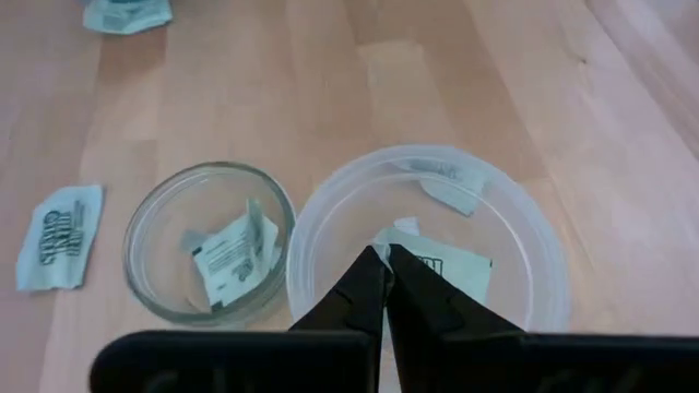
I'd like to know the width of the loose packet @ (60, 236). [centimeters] 3.5cm.
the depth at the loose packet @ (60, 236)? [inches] 7.6in.
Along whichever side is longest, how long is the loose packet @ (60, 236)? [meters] 0.061m.
